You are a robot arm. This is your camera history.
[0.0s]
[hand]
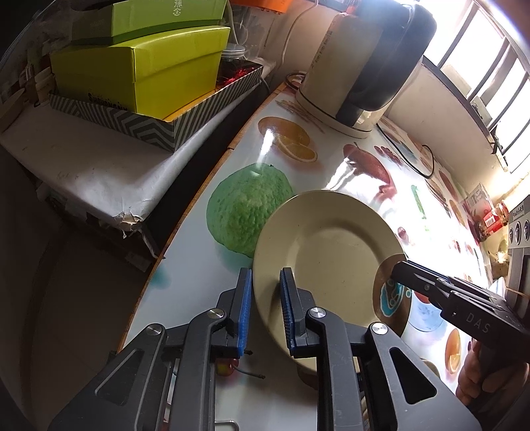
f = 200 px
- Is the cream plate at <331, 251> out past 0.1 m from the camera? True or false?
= true
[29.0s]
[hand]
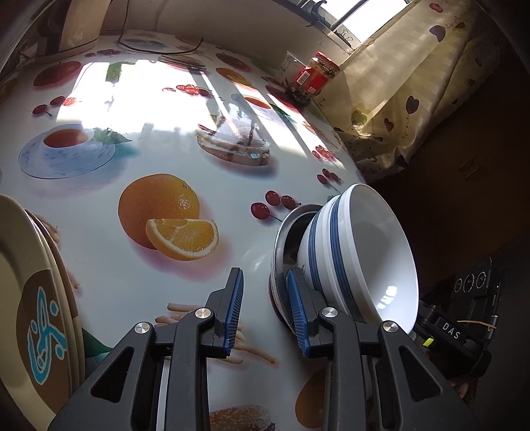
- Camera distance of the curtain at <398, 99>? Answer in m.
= 0.492
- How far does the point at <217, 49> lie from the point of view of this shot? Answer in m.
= 0.369
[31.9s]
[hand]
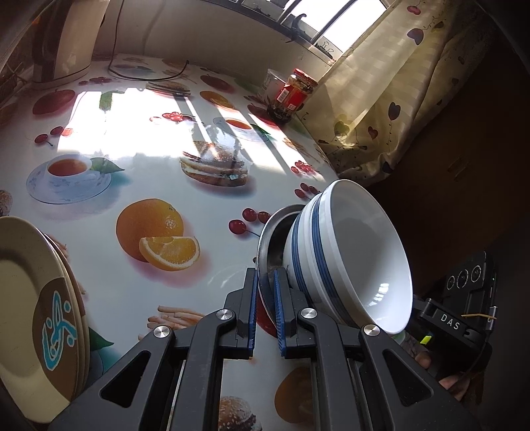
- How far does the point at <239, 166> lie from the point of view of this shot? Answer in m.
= 0.274
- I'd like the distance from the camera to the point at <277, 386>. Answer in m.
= 0.141
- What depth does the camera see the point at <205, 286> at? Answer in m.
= 0.166
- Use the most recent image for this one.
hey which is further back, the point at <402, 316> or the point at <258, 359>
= point at <258, 359>
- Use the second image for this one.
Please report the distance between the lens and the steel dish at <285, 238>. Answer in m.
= 0.139
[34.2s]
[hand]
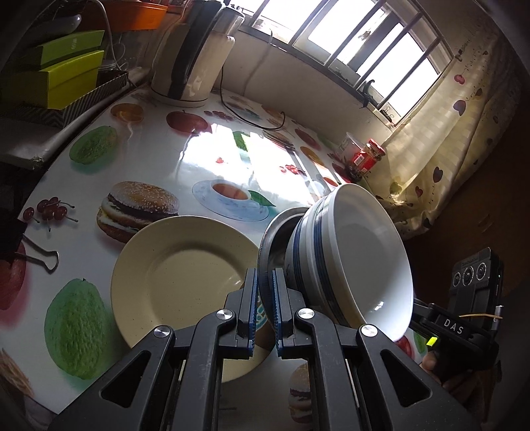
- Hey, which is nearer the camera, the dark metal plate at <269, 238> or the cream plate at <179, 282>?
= dark metal plate
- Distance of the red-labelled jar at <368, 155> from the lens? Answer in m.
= 0.508
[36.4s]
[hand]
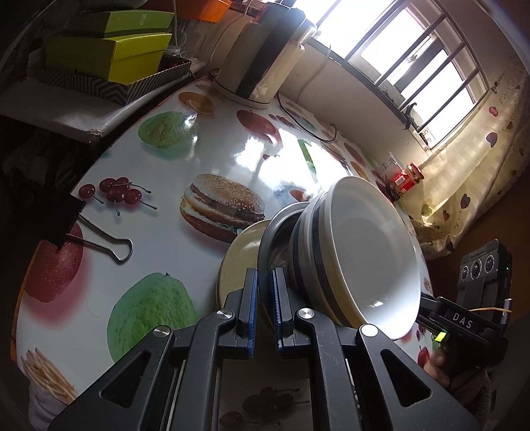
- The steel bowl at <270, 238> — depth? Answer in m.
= 0.130
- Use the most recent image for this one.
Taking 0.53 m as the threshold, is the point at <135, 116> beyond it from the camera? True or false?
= false
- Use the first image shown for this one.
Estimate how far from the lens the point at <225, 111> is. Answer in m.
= 0.232
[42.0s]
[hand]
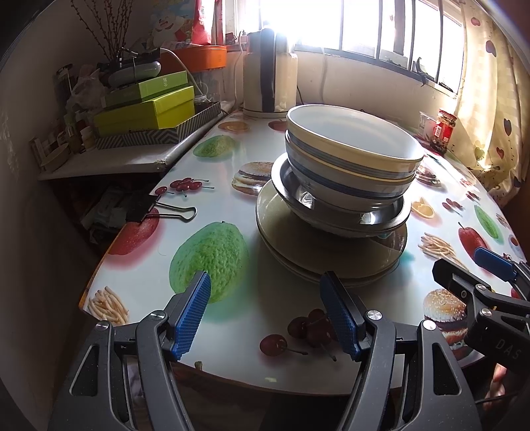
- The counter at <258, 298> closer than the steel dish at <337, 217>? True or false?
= false
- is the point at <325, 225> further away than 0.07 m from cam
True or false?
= true
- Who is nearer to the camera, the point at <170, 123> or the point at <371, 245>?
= point at <371, 245>
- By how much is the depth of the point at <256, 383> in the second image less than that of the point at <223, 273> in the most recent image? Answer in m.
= 0.058
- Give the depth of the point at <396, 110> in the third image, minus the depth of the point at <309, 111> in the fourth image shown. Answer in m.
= -0.148
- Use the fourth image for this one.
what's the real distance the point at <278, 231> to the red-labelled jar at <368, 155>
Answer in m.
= 0.511
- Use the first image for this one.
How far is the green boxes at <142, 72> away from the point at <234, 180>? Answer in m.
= 0.132
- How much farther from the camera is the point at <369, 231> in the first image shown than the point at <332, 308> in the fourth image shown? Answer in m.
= 0.079
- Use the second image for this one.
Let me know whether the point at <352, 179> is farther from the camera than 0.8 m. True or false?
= false
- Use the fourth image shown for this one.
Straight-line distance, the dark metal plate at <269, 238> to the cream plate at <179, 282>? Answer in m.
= 0.090
